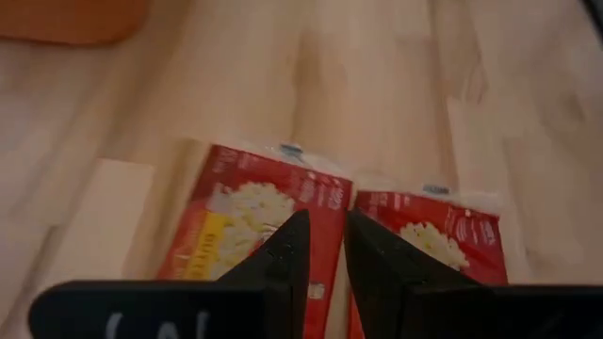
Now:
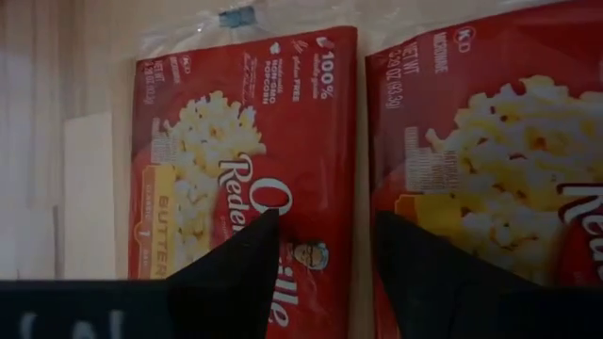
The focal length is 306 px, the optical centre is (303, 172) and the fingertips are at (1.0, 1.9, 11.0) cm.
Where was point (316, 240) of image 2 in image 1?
[318, 282]
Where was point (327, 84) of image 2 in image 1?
[337, 203]
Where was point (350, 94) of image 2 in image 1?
[345, 211]
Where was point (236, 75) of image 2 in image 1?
[286, 180]
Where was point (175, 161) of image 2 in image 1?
[228, 214]
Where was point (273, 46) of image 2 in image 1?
[311, 174]
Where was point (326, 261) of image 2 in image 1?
[322, 294]
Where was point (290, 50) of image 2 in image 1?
[320, 179]
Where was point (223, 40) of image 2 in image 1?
[281, 159]
